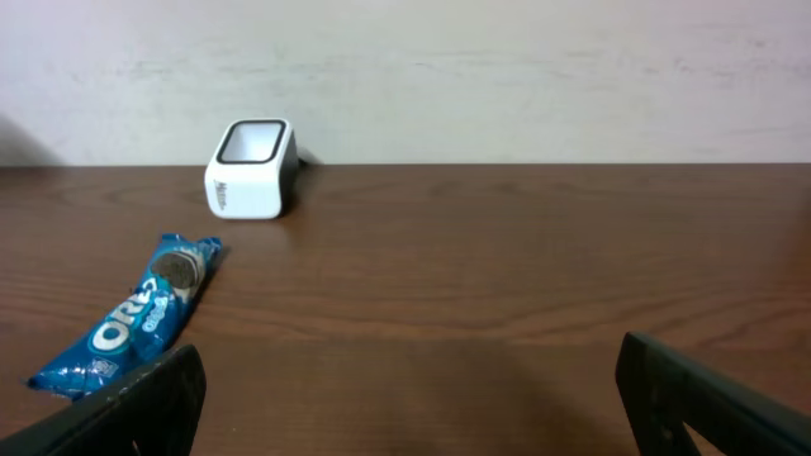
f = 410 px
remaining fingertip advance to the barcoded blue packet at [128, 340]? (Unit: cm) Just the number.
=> 15.8
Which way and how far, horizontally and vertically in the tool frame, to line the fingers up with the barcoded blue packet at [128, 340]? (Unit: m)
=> 0.196 to the left, then 0.124 down
